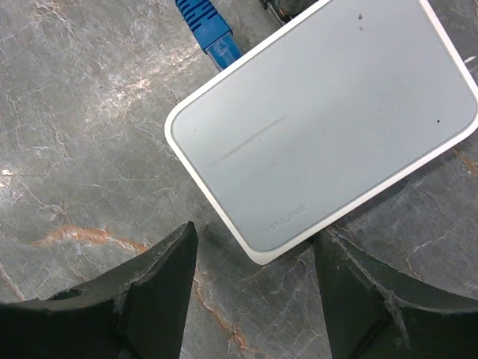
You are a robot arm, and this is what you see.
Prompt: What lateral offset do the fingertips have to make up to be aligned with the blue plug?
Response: left 17 mm

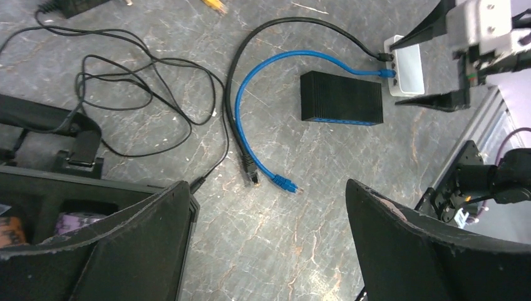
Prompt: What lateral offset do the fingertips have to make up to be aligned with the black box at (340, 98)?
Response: right 105 mm

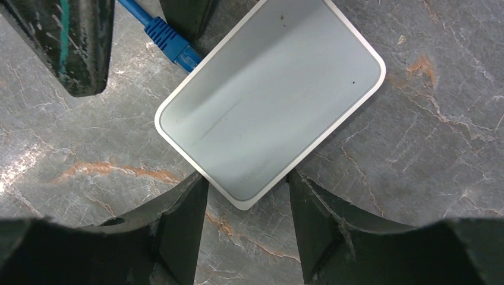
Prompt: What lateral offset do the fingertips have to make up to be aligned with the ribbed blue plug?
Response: left 39 mm

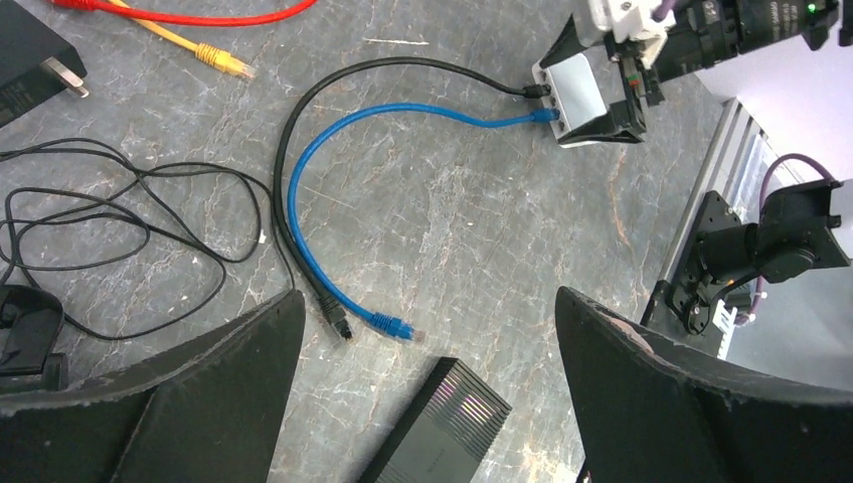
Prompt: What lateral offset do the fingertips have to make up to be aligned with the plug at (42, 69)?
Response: left 235 mm

